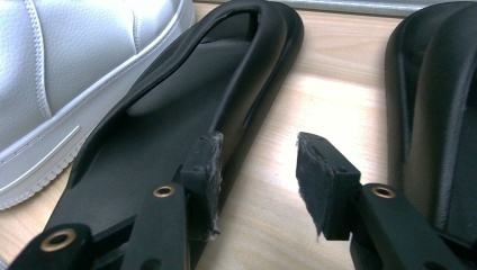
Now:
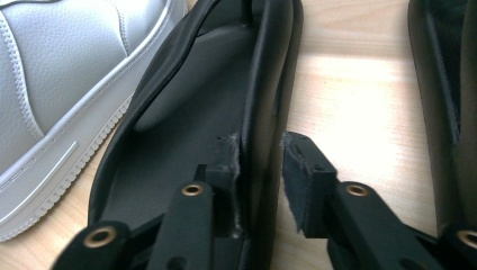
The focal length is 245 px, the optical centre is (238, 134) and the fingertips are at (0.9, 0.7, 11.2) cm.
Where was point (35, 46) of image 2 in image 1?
[57, 35]
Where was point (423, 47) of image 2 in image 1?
[393, 80]
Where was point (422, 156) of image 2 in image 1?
[383, 171]
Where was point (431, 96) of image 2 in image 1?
[395, 121]
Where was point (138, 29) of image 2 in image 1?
[149, 31]
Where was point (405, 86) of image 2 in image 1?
[377, 111]
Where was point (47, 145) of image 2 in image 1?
[53, 125]
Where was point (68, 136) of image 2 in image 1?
[72, 120]
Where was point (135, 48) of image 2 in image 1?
[144, 48]
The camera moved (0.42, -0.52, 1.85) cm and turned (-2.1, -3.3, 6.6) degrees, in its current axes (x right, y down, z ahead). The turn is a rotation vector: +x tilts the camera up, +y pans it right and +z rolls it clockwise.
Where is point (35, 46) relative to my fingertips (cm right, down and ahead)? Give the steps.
In image 1: (57, 35)
Lens distortion: small
Corrected for the turn = (57, 35) rotated by (2.1, 3.3, -6.6) degrees = (65, 49)
Shift in x = 65 - 35 = 30 px
Pixels from centre = 65 - 238 = -173 px
Depth = (focal length * move right - pixels from centre * move ahead) / shift = (245 * 0.42 - (-173) * 1.85) / 30 = (102.9 - (-320.05)) / 30 = 422.95 / 30 = 14.1 cm
Right of the camera = (x - centre x) * depth / focal length = (35 - 238) * 14.1 / 245 = -11.7 cm
Down from the camera = (y - centre y) * depth / focal length = (46 - 134) * 14.1 / 245 = -5.1 cm
Offset = (right, down, depth) - fingertips = (-11.7, -5.1, 14.1) - (0.9, 0.7, 11.2) = (-12.6, -5.8, 2.9) cm
Between the fingers? no
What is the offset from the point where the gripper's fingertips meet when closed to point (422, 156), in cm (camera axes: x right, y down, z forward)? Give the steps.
In image 1: (383, 171)
Lens distortion: small
Corrected for the turn = (383, 171) rotated by (2.1, 3.3, -6.6) degrees = (405, 145)
Shift in x = 405 - 422 = -17 px
Pixels from centre = 405 - 238 = 167 px
Depth = (focal length * move right - pixels from centre * move ahead) / shift = (245 * 0.42 - 167 * 1.85) / (-17) = (102.9 - 308.95) / (-17) = -206.05 / (-17) = 12.1 cm
Right of the camera = (x - centre x) * depth / focal length = (422 - 238) * 12.1 / 245 = 9.1 cm
Down from the camera = (y - centre y) * depth / focal length = (156 - 134) * 12.1 / 245 = 1.1 cm
Offset = (right, down, depth) - fingertips = (9.1, 1.1, 12.1) - (0.9, 0.7, 11.2) = (8.2, 0.4, 0.9) cm
Between the fingers? no
